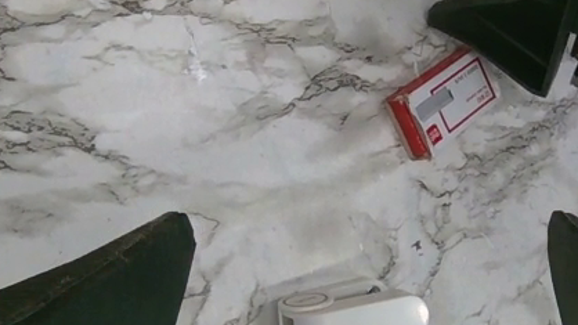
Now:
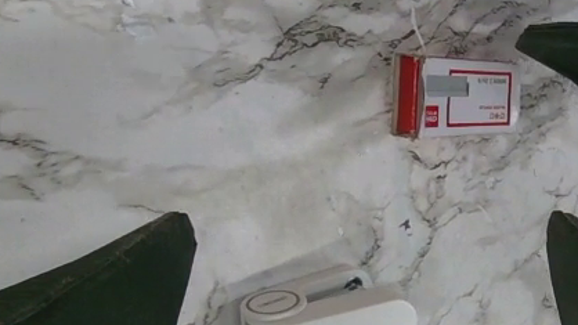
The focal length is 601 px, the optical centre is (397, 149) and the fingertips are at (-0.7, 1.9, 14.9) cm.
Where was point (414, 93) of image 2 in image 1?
[414, 122]
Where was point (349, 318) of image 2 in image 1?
[369, 310]
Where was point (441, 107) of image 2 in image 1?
[438, 123]
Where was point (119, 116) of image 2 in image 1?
[184, 140]
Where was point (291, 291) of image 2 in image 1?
[320, 292]
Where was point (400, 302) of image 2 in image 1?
[413, 298]
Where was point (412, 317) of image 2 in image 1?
[425, 316]
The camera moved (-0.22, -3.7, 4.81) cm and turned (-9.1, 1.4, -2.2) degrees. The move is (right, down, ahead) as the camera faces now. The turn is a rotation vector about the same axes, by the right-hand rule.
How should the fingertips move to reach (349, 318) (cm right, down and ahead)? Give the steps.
Same point in image 1: (369, 310)
Lens distortion: small
Corrected for the turn = (369, 310) rotated by (9.1, -1.4, 2.2) degrees = (351, 210)
Parallax in y = 210 − 318 = -108 px
Pixels from centre = 210 − 149 = 61 px
Depth = (focal length × move down − pixels from centre × move ahead) / parallax = (601 × (-3.7) − 61 × 4.81) / (-108) = (-2223.7 − 293.41) / (-108) = -2517.11 / (-108) = 23.3 cm
Right of the camera = (x − centre x) × depth / focal length = (349 − 397) × 23.3 / 601 = -1.9 cm
Down from the camera = (y − centre y) × depth / focal length = (318 − 149) × 23.3 / 601 = 6.6 cm
Offset = (right, down, depth) − fingertips = (-1.9, 6.6, 23.3) − (-0.7, 1.9, 14.9) = (-1.2, 4.7, 8.4) cm
Would the fingertips close on that exact spot? no
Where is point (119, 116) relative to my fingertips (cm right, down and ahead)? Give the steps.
Same point in image 1: (184, 140)
Lens distortion: small
Corrected for the turn = (184, 140) rotated by (9.1, -1.4, 2.2) degrees = (166, 34)
Parallax in y = 34 − 116 = -82 px
Pixels from centre = 34 − 149 = -115 px
Depth = (focal length × move down − pixels from centre × move ahead) / parallax = (601 × (-3.7) − (-115) × 4.81) / (-82) = (-2223.7 − (-553.15)) / (-82) = -1670.55 / (-82) = 20.4 cm
Right of the camera = (x − centre x) × depth / focal length = (119 − 397) × 20.4 / 601 = -9.4 cm
Down from the camera = (y − centre y) × depth / focal length = (116 − 149) × 20.4 / 601 = -1.1 cm
Offset = (right, down, depth) − fingertips = (-9.4, -1.1, 20.4) − (-0.7, 1.9, 14.9) = (-8.7, -3.0, 5.5) cm
Would the fingertips close on that exact spot? no
